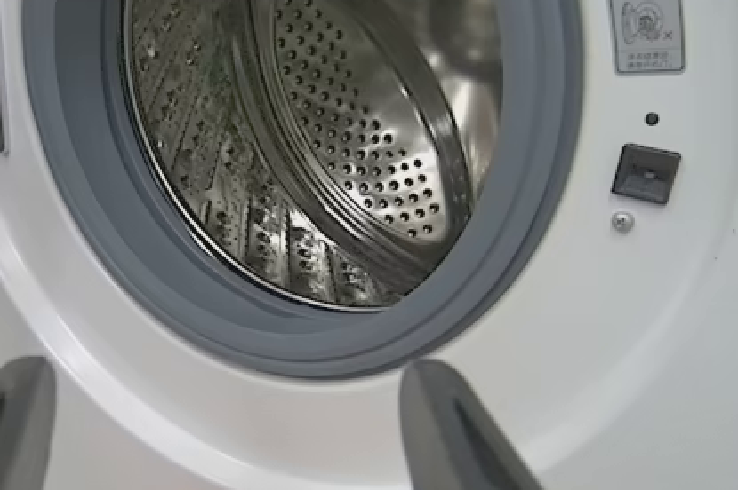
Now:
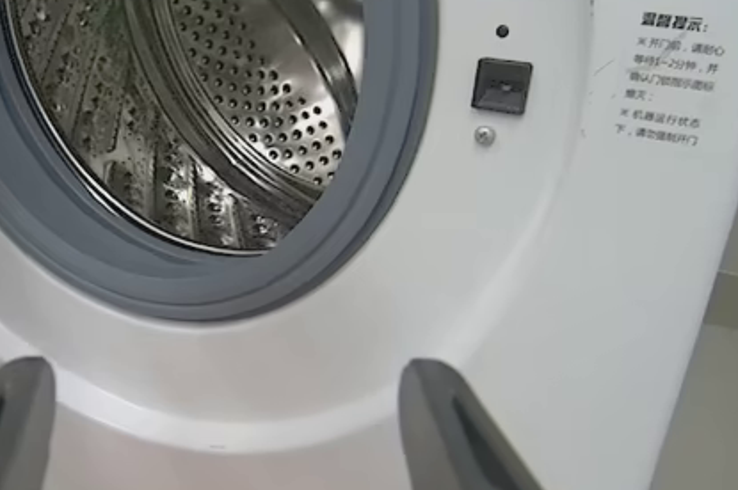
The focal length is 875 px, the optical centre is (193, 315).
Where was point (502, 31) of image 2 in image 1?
[651, 118]
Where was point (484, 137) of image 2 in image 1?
[622, 223]
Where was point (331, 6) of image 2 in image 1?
[442, 61]
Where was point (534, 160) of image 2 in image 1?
[676, 251]
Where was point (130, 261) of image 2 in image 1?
[224, 306]
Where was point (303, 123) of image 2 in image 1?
[401, 174]
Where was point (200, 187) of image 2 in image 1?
[291, 231]
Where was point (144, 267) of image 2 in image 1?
[238, 313]
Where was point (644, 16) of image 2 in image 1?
out of view
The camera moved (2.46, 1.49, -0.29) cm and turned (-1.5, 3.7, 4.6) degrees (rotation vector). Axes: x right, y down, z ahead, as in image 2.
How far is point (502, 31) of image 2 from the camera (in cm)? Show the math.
In image 1: (651, 118)
Lens distortion: small
Corrected for the turn = (651, 118) rotated by (1.5, -3.7, -4.6) degrees = (567, 67)
Disparity in x = 567 - 502 = 65 px
Pixels from centre = 567 - 193 = 374 px
Depth = (focal length * move right - pixels from centre * move ahead) / disparity = (875 * 2.46 - 374 * (-0.29)) / 65 = (2152.5 - (-108.46)) / 65 = 2260.96 / 65 = 34.8 cm
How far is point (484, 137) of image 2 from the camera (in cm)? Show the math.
In image 1: (622, 223)
Lens distortion: small
Corrected for the turn = (622, 223) rotated by (1.5, -3.7, -4.6) degrees = (546, 172)
Disparity in x = 546 - 484 = 62 px
Pixels from centre = 546 - 193 = 353 px
Depth = (focal length * move right - pixels from centre * move ahead) / disparity = (875 * 2.46 - 353 * (-0.29)) / 62 = (2152.5 - (-102.37)) / 62 = 2254.87 / 62 = 36.4 cm
